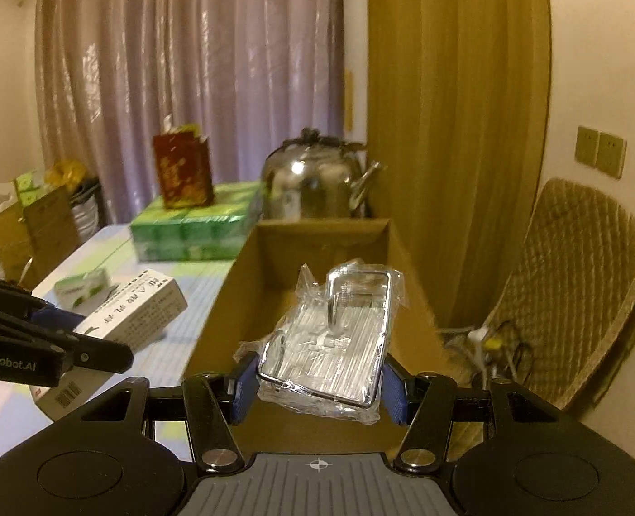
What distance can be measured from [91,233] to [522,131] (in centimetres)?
185.4

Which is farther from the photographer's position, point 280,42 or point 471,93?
point 280,42

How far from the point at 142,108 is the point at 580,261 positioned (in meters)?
1.76

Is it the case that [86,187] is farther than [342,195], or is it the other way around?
[86,187]

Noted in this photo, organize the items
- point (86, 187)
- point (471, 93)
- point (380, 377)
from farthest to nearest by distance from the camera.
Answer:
point (86, 187) → point (471, 93) → point (380, 377)

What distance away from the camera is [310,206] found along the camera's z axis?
0.68 m

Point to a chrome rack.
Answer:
(333,341)

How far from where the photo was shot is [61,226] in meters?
1.21

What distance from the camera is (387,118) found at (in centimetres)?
72.1

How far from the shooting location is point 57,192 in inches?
45.78

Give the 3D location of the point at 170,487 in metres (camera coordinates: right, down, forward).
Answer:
(-0.025, 0.038, 0.044)

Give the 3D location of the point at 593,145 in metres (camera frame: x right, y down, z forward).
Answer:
(0.599, -0.259, 0.527)

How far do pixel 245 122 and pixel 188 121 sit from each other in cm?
28.1

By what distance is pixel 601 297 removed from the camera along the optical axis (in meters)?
0.46

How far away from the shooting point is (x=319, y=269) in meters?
0.54

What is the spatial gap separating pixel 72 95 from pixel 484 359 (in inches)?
87.47

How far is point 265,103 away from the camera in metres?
1.43

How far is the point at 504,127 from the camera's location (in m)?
0.71
